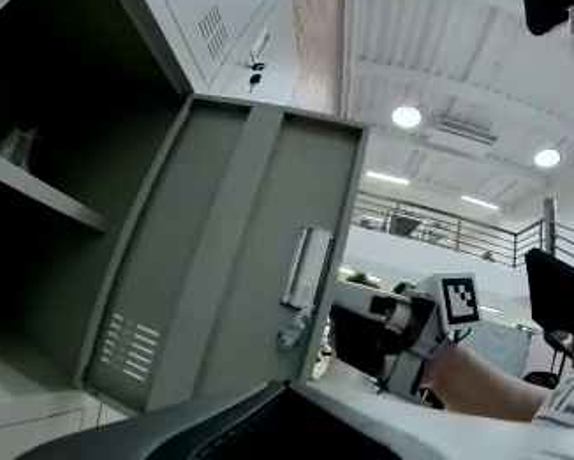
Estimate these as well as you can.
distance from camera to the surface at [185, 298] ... 297 millimetres
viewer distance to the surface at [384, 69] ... 4574 millimetres
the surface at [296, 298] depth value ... 294 millimetres
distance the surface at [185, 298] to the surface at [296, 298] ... 133 millimetres
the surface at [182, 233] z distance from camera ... 320 millimetres
